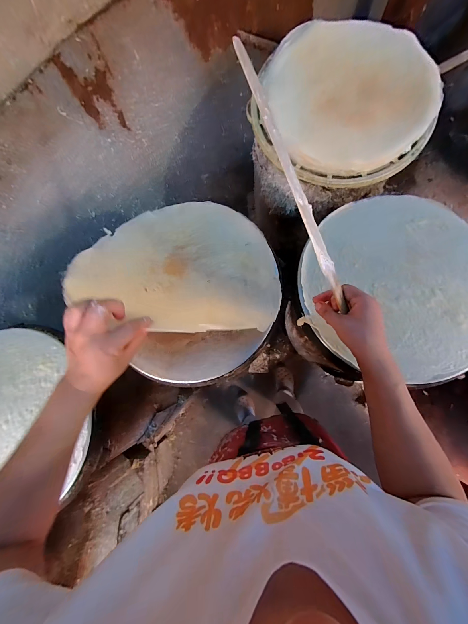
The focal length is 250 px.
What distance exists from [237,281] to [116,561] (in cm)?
41.7

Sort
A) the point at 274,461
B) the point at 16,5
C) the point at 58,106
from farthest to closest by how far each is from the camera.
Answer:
the point at 58,106
the point at 16,5
the point at 274,461

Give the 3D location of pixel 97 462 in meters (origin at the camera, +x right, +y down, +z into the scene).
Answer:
(-0.279, 0.307, 0.510)

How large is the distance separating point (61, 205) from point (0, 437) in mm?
564

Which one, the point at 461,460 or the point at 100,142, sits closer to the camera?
the point at 461,460

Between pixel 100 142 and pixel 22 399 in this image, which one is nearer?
pixel 22 399

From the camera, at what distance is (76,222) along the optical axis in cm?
73.0

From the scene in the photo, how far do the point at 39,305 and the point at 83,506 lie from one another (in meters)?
0.594

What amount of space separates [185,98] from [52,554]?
121.2cm

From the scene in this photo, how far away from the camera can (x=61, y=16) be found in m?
0.466

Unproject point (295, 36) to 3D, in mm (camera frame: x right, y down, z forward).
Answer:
(144, -639, 582)

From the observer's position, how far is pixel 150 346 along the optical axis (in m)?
0.503

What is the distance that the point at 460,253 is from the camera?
492 mm

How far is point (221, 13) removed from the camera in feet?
1.983

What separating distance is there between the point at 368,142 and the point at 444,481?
639mm

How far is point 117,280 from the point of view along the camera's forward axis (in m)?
0.445

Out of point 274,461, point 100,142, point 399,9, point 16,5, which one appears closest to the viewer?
point 274,461

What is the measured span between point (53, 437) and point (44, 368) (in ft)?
0.897

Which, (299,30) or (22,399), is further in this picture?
(299,30)

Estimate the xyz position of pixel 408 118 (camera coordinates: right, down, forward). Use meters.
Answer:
(0.380, -0.422, 0.546)

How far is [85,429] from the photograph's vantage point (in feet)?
1.585

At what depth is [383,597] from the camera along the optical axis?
16.2 centimetres

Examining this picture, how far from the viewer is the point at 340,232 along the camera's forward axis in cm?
51.7
